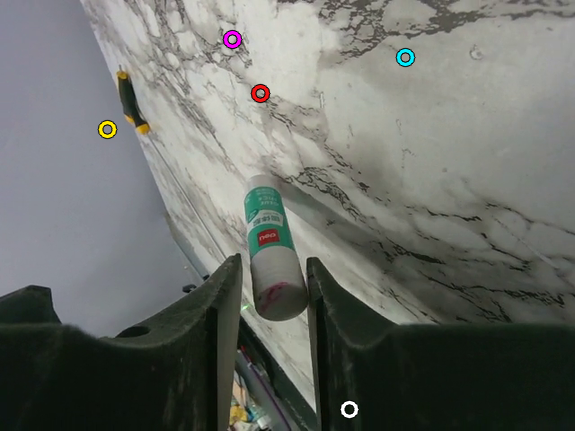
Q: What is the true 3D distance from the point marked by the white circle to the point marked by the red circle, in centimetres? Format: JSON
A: {"answer_cm": 13.6}
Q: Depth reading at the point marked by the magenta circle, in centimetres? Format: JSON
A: {"answer_cm": 16.0}
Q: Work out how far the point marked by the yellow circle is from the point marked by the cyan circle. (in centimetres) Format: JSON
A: {"answer_cm": 59.0}
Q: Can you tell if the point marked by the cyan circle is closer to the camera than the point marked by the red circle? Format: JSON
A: {"answer": true}
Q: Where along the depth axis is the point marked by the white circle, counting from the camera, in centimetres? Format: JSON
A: {"answer_cm": 6.3}
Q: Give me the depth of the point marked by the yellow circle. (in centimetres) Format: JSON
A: {"answer_cm": 57.0}
